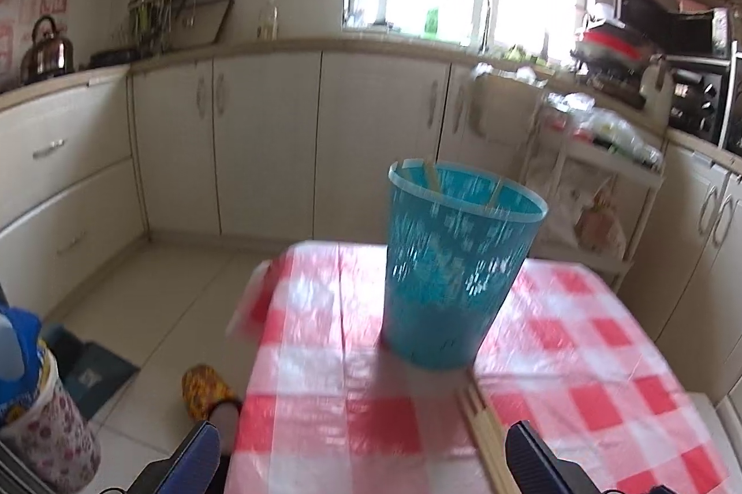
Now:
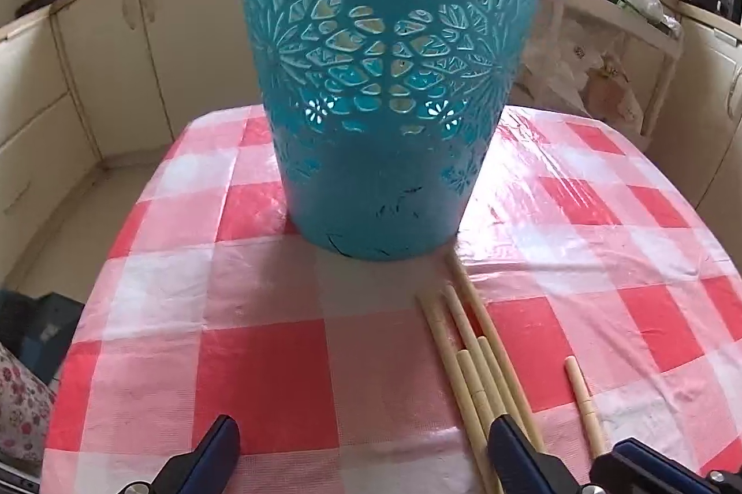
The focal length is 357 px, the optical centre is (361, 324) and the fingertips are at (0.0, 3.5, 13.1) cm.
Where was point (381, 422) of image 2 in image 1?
[441, 445]
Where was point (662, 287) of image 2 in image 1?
[599, 385]
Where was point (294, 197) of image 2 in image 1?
[394, 330]
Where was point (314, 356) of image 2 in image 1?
[408, 414]
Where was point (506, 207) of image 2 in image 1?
[504, 340]
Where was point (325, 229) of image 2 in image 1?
[411, 352]
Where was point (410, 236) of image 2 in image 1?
[453, 359]
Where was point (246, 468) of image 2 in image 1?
[379, 462]
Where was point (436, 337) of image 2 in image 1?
[464, 410]
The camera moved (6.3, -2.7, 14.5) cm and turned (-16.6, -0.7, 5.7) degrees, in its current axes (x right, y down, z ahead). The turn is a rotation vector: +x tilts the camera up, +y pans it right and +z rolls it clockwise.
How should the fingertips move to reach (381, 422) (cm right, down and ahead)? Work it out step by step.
Match in image 1: (441, 445)
Lens distortion: too large to triangulate
Depth ≈ 12.6 cm
Right of the camera = (x - centre x) · depth / focal length = (381 - 361) · 12.6 / 357 = 0.7 cm
Down from the camera = (y - centre y) · depth / focal length = (422 - 324) · 12.6 / 357 = 3.5 cm
Offset = (right, down, depth) - fingertips = (0.7, 3.5, 12.6) - (0.0, 3.5, 13.1) = (0.7, 0.0, -0.5) cm
Would closing now pinch that exact spot? yes
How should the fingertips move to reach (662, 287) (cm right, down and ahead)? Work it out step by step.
Match in image 1: (599, 385)
Lens distortion: too large to triangulate
Depth ≈ 17.0 cm
Right of the camera ≈ 19.7 cm
Down from the camera ≈ -2.5 cm
Offset = (right, down, depth) - fingertips = (19.7, -2.5, 17.0) - (0.0, 3.5, 13.1) = (19.7, -6.0, 3.9) cm
Would closing now pinch that exact spot? no
